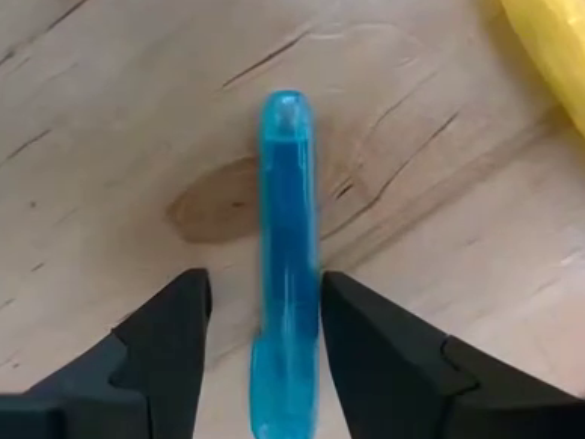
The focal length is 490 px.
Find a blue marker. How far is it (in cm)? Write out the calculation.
Position in the image: (285, 346)
Edges: (262, 280), (317, 281)
Apparent size = sqrt((317 - 262)**2 + (281 - 280)**2) = 55 px
Real size ~ 1.0 cm
Depth = focal length * real size / apparent size = 490 * 1.0 / 55 = 8.9 cm
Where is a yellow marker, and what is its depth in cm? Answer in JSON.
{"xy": [576, 49], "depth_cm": 7.5}
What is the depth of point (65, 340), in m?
0.094
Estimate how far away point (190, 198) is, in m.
0.084
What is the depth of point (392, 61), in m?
0.076
